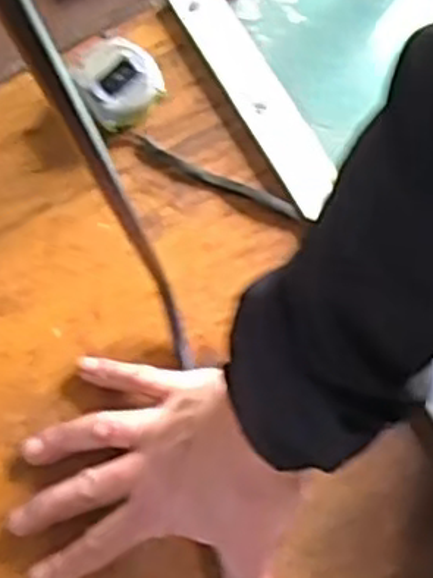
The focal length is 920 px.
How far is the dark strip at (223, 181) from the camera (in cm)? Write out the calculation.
Edges: (130, 140), (306, 221)
Real span ≈ 13.5 cm
Span in the image = √((306 - 130)² + (221 - 140)²) = 194 px
Depth = focal length · real span / span in the image = 920 · 13.5 / 194 = 64.0 cm
